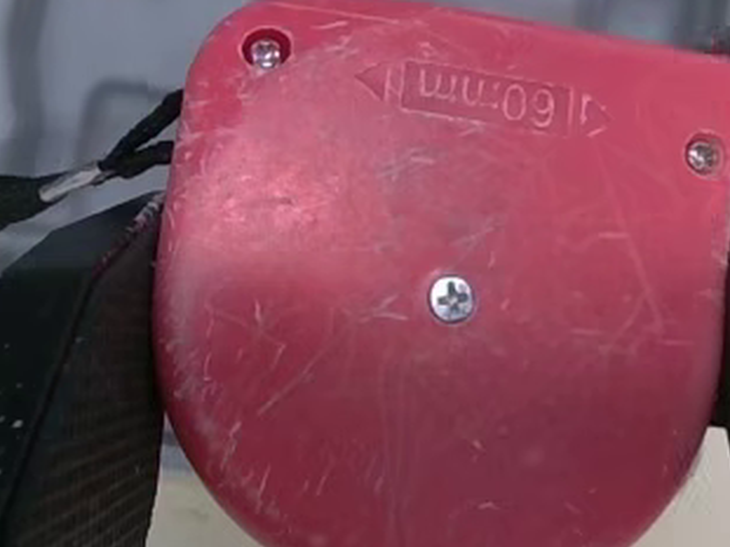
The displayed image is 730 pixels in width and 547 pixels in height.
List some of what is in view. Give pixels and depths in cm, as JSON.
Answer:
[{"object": "red tape measure", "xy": [447, 318], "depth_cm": 8.6}]

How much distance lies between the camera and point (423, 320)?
0.09 meters

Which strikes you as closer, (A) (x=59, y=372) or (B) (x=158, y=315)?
(A) (x=59, y=372)

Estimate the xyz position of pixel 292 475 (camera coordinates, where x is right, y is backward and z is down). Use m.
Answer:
(-0.007, -0.087, 0.019)

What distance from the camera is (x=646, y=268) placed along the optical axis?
8.8cm

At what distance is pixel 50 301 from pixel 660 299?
0.06 meters

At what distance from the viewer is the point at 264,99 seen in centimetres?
8.7

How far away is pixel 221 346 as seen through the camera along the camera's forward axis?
0.09 m

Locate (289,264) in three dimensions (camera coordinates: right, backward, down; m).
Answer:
(-0.007, -0.087, -0.001)

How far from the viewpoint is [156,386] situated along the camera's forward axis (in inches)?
3.64

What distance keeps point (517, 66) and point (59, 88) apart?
7.3 cm

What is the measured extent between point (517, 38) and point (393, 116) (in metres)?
0.01

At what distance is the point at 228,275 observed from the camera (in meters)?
0.09

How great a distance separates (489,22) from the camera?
3.47 inches

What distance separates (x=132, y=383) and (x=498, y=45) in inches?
1.86

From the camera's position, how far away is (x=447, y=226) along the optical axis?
3.41 inches
